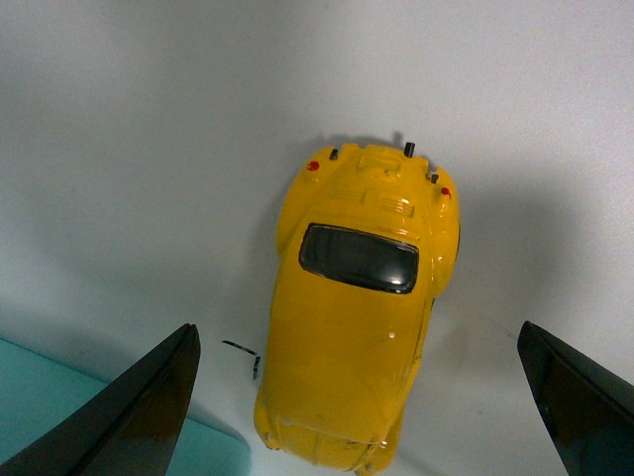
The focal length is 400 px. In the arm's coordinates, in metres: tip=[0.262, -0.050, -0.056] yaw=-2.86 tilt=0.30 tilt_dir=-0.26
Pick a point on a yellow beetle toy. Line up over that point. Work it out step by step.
Yellow beetle toy: pixel (358, 317)
Going straight down, the gripper lands at: (351, 327)
Offset right in the image ≈ 0.002 m
Offset up in the image ≈ 0.012 m
Image right, in the arm's axes = (cos(yaw), sin(yaw)) = (cos(-2.86), sin(-2.86)) = (-0.961, -0.278)
Image up, in the arm's axes = (-sin(yaw), cos(yaw)) = (0.278, -0.961)
Move = offset right × image right + offset up × image up = 0.002 × (-0.961, -0.278) + 0.012 × (0.278, -0.961) = (0.001, -0.012) m
Target = tip + move = (0.262, -0.050) + (0.001, -0.012) = (0.263, -0.062) m
Distance to move = √(0.001² + (-0.012)²) = 0.012 m
Lined up before moving (within 0.02 m)? 0.012 < 0.02, so yes
